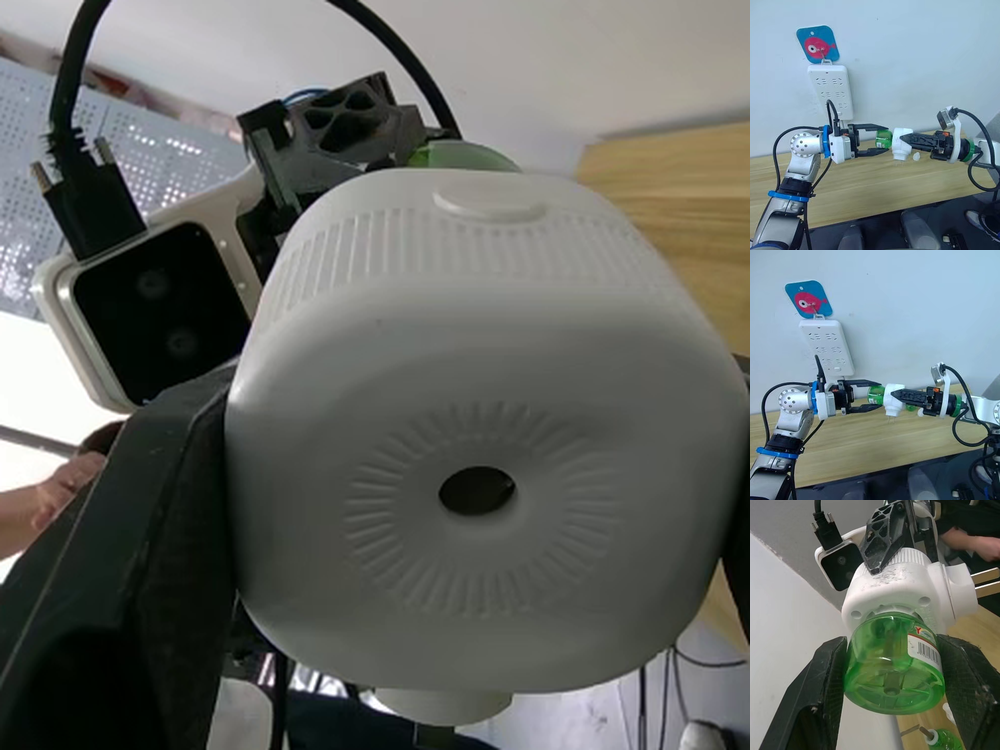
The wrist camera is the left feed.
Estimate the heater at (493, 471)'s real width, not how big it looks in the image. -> approximately 55 mm
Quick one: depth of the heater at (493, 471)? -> approximately 86 mm
